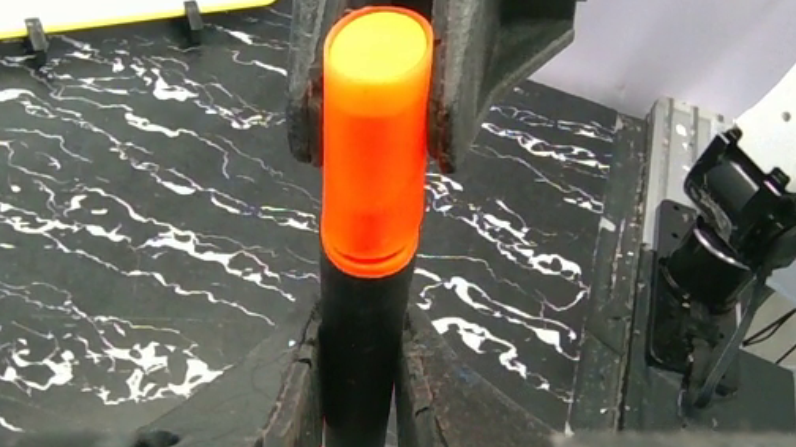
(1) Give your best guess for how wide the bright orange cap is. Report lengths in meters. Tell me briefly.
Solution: The width of the bright orange cap is 0.014 meters.
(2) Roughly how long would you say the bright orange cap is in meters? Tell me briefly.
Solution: The overall length of the bright orange cap works out to 0.041 meters.
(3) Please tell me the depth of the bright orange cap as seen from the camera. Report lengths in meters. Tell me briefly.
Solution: The camera is separated from the bright orange cap by 0.094 meters.
